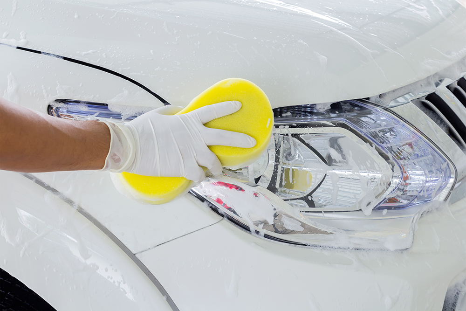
Estimate depth: the glove cuff.
a) 24 inches
b) 236 inches
c) 51 inches
d) 110 inches
Answer: a)
What's the depth to the spot at [144, 152]?
a) 52 inches
b) 25 inches
Answer: b)
In this picture, how far from the camera is the clear headlight cover?
a) 3 inches
b) 24 inches
c) 5 inches
d) 11 inches
Answer: b)
Find the depth of the white latex glove.
a) 16 inches
b) 25 inches
Answer: b)
